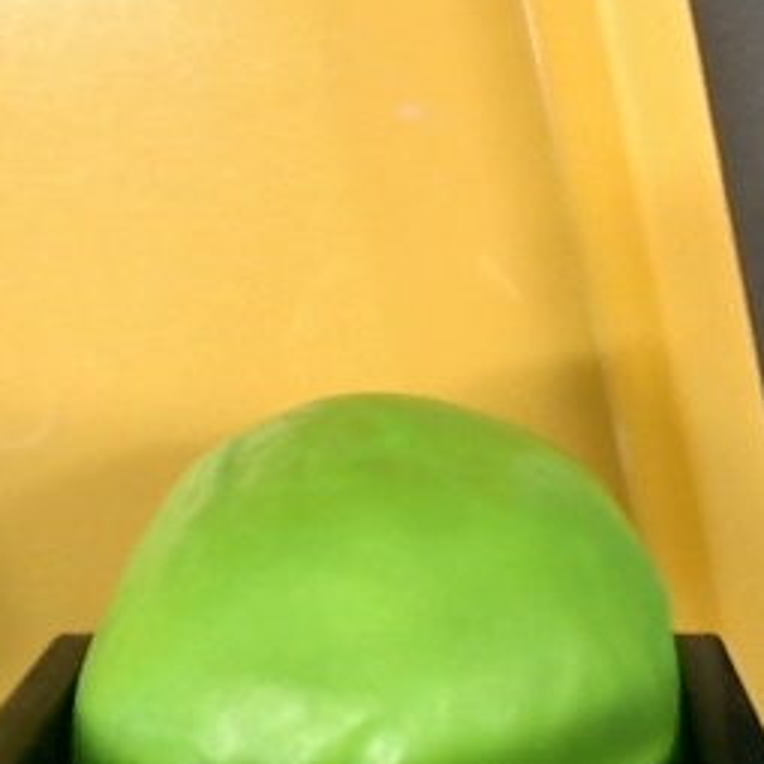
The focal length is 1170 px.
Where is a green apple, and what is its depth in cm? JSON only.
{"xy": [377, 723], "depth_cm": 10.7}
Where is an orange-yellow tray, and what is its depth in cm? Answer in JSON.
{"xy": [76, 16], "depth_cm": 21.1}
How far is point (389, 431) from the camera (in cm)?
13.1
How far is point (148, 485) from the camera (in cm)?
22.5
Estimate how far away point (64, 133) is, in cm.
21.4
